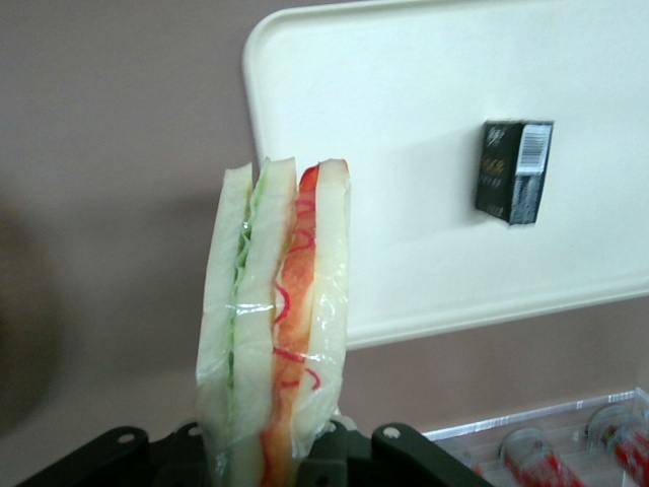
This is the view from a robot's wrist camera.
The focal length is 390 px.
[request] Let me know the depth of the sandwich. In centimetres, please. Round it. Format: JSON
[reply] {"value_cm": 10}
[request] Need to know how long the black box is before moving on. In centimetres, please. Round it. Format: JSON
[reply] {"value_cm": 7}
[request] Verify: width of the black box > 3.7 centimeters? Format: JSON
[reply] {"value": true}
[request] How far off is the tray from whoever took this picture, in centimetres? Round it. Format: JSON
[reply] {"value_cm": 32}
